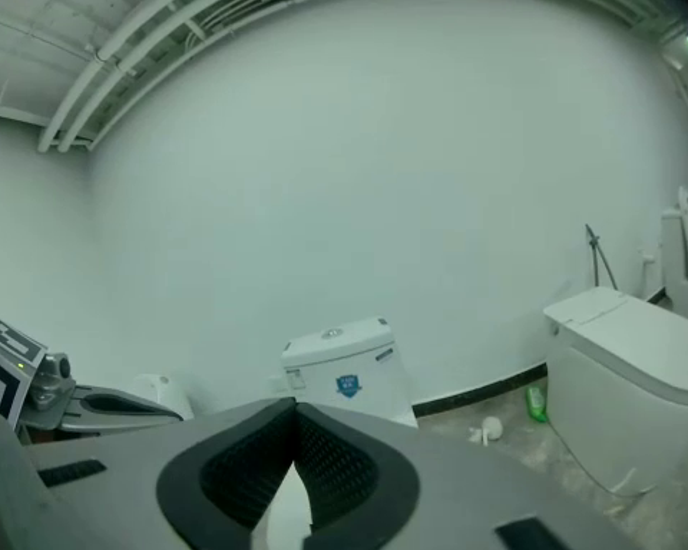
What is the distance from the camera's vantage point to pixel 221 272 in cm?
97.3

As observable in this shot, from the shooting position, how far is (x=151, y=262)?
3.232ft

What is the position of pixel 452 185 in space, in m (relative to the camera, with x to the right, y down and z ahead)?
(0.479, -0.390, 0.907)

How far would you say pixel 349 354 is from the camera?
22.23 inches

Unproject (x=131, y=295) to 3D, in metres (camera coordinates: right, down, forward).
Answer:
(-1.392, 0.110, 1.011)

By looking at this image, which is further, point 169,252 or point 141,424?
point 169,252

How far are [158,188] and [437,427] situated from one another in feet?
6.538

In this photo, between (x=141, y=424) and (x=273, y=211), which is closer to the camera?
(x=141, y=424)

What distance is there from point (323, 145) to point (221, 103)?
0.642 meters

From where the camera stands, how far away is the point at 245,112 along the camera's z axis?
2.940 feet

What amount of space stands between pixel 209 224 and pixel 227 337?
603 mm

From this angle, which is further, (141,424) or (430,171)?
(430,171)

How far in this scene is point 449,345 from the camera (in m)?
0.970

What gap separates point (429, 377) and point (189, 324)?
130.7cm

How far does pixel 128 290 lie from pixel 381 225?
1.609m

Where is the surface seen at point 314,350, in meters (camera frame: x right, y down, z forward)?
(-0.078, 0.210, 0.578)

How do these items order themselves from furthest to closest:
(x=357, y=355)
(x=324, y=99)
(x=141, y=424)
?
(x=324, y=99) > (x=357, y=355) > (x=141, y=424)

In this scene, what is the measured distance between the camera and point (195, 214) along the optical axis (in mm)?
952

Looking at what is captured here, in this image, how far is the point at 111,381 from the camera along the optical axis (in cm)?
101.4

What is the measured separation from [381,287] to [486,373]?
2.334 feet

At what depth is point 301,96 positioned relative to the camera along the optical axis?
0.885m

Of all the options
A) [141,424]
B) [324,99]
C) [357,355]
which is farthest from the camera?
[324,99]

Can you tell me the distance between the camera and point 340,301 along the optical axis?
3.186 feet
